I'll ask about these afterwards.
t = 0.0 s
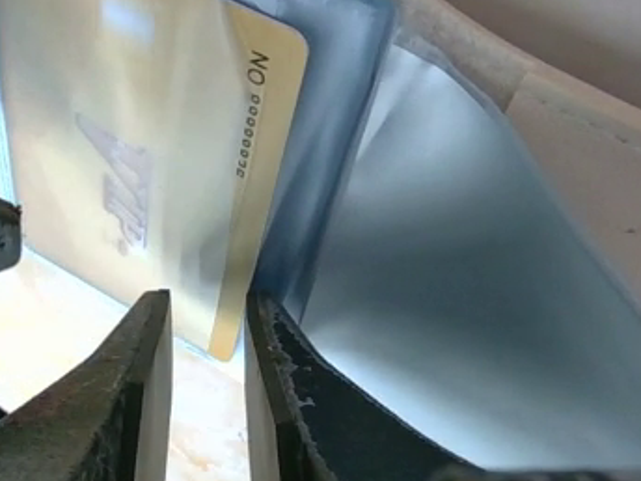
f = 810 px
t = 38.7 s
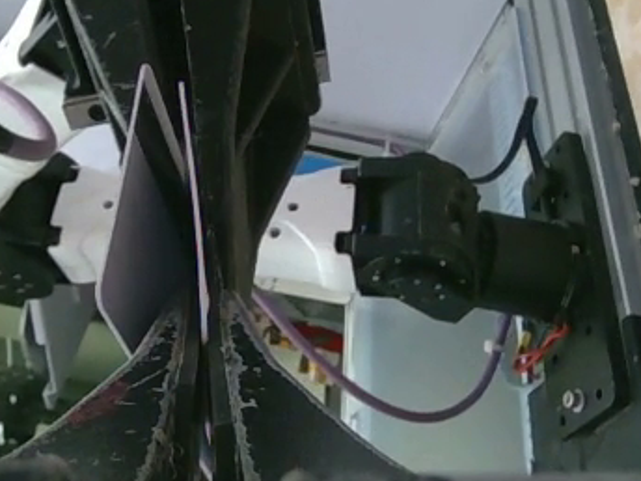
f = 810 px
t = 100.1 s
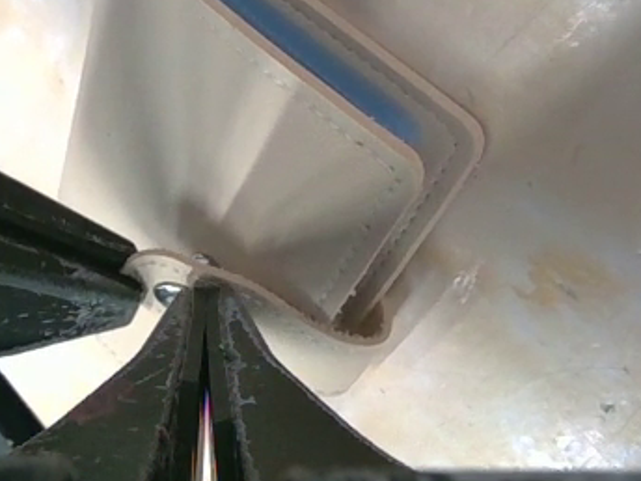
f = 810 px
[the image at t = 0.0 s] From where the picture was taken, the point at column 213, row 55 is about 11.1 cm away.
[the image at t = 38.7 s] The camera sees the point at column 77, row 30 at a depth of 17.6 cm.
